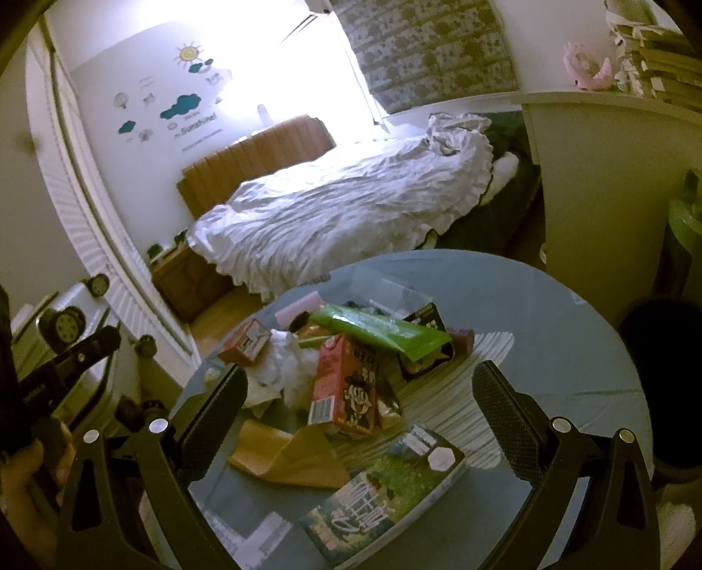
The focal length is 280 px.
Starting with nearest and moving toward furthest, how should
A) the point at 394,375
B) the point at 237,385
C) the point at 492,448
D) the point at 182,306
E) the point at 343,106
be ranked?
the point at 237,385 < the point at 492,448 < the point at 394,375 < the point at 182,306 < the point at 343,106

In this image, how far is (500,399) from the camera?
7.8cm

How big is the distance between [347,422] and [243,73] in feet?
10.01

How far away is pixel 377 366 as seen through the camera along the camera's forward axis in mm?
272

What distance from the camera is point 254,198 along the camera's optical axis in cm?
199.3

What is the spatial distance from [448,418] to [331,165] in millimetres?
2234

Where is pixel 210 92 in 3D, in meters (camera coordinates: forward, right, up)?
(1.917, -1.327, 1.810)

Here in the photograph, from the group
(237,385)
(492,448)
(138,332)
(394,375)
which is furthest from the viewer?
(138,332)

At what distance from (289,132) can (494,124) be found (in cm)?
194.1

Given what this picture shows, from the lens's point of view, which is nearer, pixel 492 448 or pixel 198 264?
pixel 492 448

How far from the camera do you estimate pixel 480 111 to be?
1.46 meters

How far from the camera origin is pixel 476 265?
1.167 ft

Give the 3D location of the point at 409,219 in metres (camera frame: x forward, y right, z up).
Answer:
(0.747, 0.161, 0.182)

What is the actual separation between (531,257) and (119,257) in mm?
2100

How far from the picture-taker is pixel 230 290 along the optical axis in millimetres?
2064

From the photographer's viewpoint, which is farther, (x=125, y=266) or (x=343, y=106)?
(x=343, y=106)

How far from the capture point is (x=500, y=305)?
28.6 cm

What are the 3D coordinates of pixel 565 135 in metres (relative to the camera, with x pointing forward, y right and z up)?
(0.415, 0.471, 0.336)

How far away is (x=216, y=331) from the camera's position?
1.65 metres

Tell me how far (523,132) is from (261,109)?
2.33m

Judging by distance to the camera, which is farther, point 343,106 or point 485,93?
point 343,106

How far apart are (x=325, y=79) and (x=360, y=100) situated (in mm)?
484

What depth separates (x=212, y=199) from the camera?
2114 millimetres
